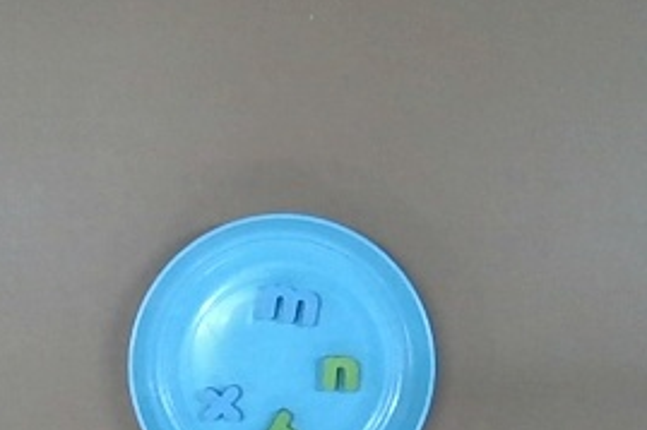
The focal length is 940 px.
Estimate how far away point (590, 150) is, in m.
0.627
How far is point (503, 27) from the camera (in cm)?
62.5
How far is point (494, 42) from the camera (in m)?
0.625
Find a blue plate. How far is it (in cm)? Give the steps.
Pixel: (280, 347)
Edges: (128, 366), (434, 366)
Size in pixels = 434 - 128 = 306 px
Physical size ≈ 20.0 cm
Distance from the camera = focal length · physical size / size in pixels = 940 · 20.0 / 306 = 61.4 cm
